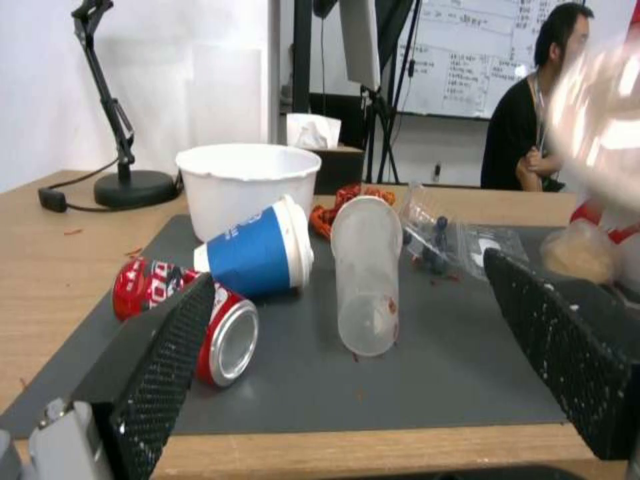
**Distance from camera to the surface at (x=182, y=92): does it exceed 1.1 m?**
no

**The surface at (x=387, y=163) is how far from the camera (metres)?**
about 2.869 m

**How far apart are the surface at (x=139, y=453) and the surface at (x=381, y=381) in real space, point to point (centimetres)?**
about 24.2 cm

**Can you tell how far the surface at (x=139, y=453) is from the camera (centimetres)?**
about 7.4 cm

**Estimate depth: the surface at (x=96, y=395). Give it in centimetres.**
about 6.9 cm

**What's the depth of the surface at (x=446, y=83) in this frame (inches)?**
about 99.8 in

